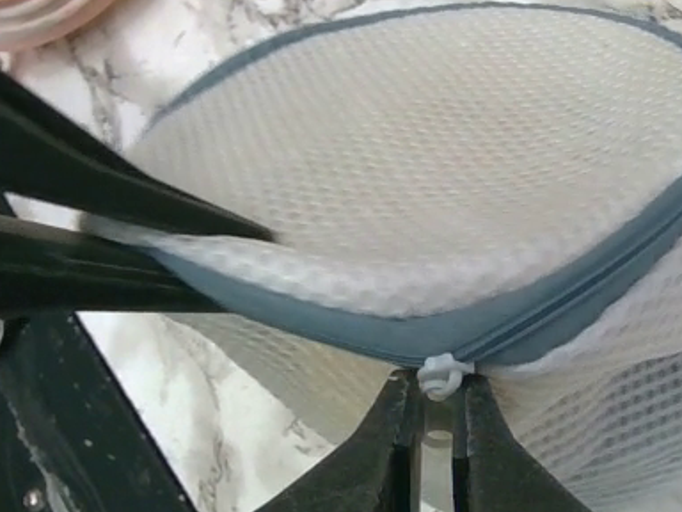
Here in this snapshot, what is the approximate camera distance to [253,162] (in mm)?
185

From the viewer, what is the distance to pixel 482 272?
139 mm

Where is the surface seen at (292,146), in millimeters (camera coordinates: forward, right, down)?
(188, -11, -26)

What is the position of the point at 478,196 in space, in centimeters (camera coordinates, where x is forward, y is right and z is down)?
(16.0, 2.9, -1.2)

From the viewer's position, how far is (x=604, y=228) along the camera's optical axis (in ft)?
0.466

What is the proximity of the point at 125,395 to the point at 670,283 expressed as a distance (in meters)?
0.317

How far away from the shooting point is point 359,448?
10.2 centimetres

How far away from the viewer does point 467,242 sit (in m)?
0.148

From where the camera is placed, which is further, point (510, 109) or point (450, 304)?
point (510, 109)

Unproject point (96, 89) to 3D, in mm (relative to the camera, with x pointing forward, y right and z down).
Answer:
(459, -132, -91)

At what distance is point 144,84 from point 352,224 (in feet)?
1.001

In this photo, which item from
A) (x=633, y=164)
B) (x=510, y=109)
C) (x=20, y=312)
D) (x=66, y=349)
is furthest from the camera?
(x=66, y=349)

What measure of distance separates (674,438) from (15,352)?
0.382 m

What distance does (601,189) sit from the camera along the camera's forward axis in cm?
15.1

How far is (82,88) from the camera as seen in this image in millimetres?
466

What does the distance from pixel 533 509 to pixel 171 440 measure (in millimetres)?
327

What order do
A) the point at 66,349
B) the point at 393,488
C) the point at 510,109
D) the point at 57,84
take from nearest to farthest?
the point at 393,488
the point at 510,109
the point at 66,349
the point at 57,84

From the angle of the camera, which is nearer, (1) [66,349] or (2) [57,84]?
(1) [66,349]

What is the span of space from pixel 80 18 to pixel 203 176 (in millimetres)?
307

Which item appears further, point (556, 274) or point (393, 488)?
point (556, 274)

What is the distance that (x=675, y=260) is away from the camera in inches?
5.82

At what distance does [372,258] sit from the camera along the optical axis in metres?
0.149
